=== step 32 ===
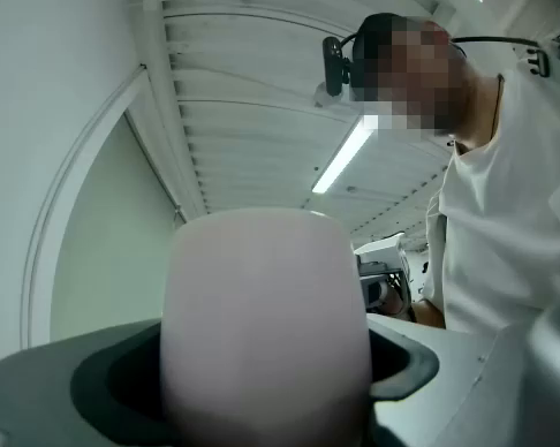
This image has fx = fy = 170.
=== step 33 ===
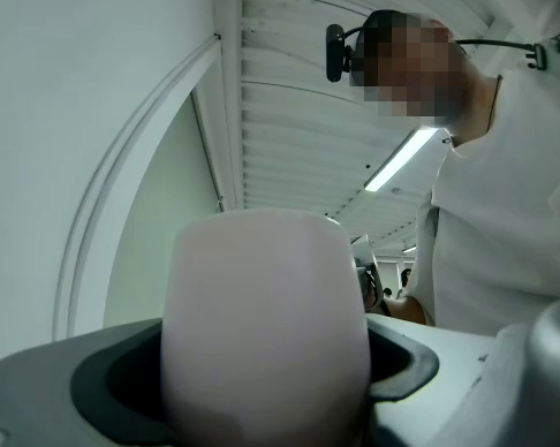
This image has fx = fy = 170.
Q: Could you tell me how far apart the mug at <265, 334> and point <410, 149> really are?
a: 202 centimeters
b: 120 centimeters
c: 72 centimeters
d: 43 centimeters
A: a
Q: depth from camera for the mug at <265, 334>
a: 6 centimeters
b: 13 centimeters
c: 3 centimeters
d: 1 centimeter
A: a
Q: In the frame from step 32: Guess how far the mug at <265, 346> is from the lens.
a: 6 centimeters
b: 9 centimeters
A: a
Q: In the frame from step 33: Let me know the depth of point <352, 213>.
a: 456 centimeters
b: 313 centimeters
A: b
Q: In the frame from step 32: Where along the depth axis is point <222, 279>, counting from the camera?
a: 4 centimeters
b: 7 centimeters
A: b
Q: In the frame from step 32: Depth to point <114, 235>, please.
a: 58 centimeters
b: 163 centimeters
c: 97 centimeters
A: c
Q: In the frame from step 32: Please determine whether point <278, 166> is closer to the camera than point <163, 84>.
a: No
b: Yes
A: a
